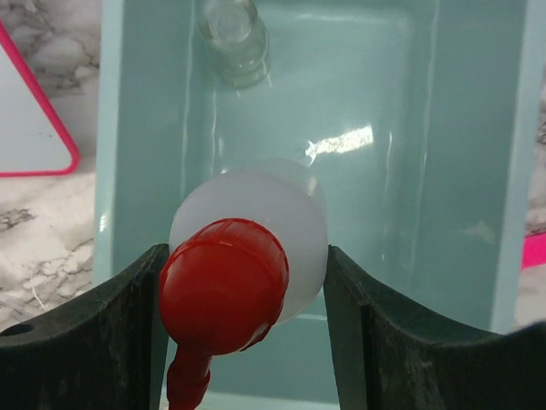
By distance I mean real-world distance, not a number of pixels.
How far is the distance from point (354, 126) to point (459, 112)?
3.83 inches

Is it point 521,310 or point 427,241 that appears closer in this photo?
point 427,241

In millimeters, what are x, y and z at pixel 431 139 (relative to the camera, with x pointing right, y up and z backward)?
(114, 47, -283)

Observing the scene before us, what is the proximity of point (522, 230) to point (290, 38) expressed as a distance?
22.8 centimetres

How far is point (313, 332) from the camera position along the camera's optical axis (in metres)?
0.28

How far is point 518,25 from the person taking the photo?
0.19 m

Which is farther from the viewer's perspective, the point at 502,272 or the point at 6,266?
the point at 6,266

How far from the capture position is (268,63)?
1.022 ft

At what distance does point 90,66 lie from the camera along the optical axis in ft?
1.10

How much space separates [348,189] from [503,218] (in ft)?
0.50

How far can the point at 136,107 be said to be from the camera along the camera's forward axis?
0.21 m

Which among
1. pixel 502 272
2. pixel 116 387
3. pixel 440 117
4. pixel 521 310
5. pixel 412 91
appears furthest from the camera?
pixel 521 310

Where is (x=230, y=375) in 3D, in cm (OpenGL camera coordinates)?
(-2.4, -9.5, -21.5)

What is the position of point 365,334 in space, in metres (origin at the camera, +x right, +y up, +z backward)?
(0.019, -0.027, -0.082)

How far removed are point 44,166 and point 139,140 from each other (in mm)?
136

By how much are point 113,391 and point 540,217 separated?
1.183 feet

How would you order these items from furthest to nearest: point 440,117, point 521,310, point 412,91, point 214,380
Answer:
1. point 521,310
2. point 412,91
3. point 440,117
4. point 214,380

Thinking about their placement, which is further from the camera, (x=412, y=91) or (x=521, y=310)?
(x=521, y=310)

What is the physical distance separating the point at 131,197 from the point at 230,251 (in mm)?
138

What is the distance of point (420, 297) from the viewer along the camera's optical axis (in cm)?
27.6

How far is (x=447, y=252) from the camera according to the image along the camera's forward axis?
24.2 centimetres

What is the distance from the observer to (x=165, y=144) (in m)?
0.26

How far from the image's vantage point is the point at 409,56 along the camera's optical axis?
1.034 feet
